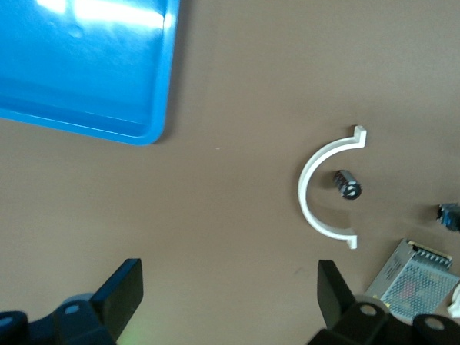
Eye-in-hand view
Operator: Moving forward 600 mm along where it's aimed, does the hand stay short of the capacitor located at x=349, y=187?
Robot: no
Operator: How much farther forward along the gripper's pointing direction is the blue tray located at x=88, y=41 than the fingertips?
Robot: roughly 252 mm
Operator: Tell me the horizontal and vertical moves to align the end effector with the blue tray.
Robot: left: 206 mm, then up: 206 mm
Operator: Quick one: is the capacitor located at x=349, y=187 leftward of the tool tip?
Robot: no
